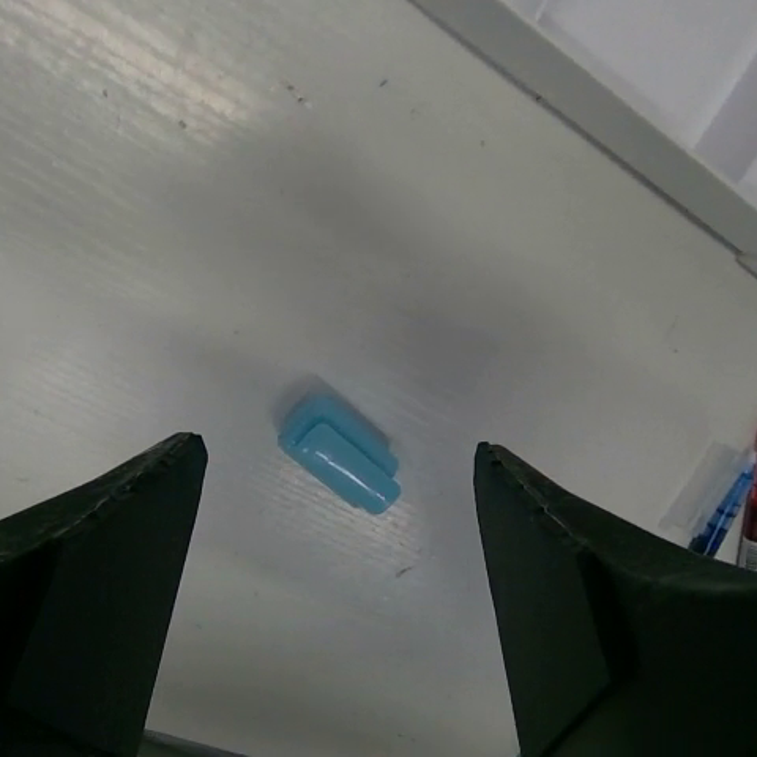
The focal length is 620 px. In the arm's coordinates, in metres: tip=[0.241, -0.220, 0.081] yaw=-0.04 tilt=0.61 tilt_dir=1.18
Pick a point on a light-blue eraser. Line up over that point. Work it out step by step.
Light-blue eraser: pixel (325, 437)
Spot straight below the gripper: (297, 373)
Offset right in the image ~ 0.008 m
Offset up in the image ~ -0.019 m
Image right, in the arm's axes = (cos(yaw), sin(yaw)) = (cos(-0.04), sin(-0.04)) = (0.999, -0.040)
Image up, in the arm's axes = (-sin(yaw), cos(yaw)) = (0.040, 0.999)
Move = offset right * image right + offset up * image up = 0.008 * (0.999, -0.040) + (-0.019) * (0.040, 0.999) = (0.007, -0.019) m
Goal = tip + move = (0.241, -0.220) + (0.007, -0.019) = (0.248, -0.239) m
Distance to move = sqrt(0.007**2 + (-0.019)**2) = 0.02025 m
Lined up before the move (within 0.02 m)? 0.02025 >= 0.02, so no
